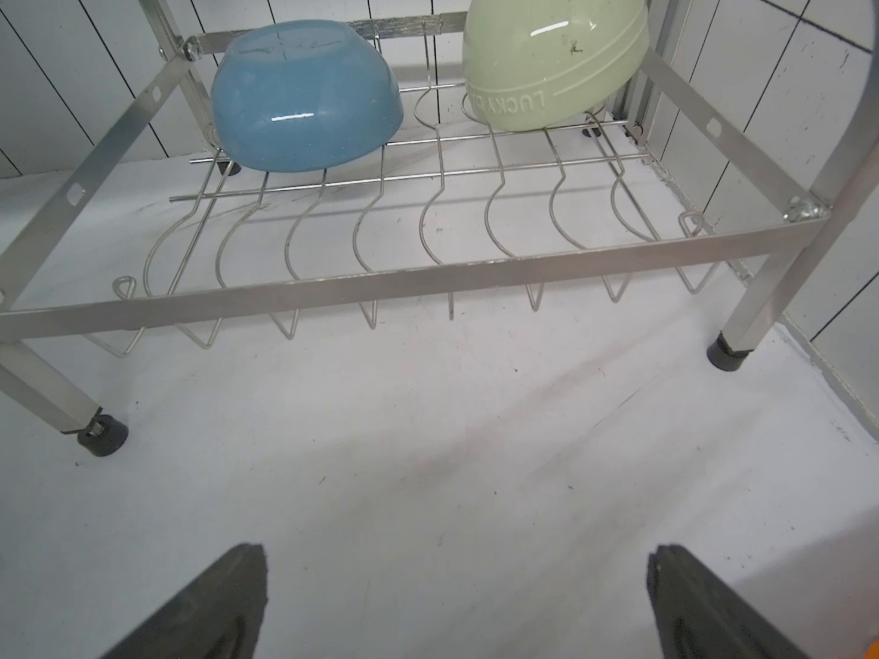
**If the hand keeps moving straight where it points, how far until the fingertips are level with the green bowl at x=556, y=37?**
It's 194mm.

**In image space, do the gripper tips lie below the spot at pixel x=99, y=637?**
No.

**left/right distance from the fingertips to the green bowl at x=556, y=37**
49mm to the right to line up with the green bowl at x=556, y=37.

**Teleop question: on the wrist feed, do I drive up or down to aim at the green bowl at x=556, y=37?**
Needs to go up.

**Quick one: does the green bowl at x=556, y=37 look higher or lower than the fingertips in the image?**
In the image, the green bowl at x=556, y=37 appears higher than the fingertips.

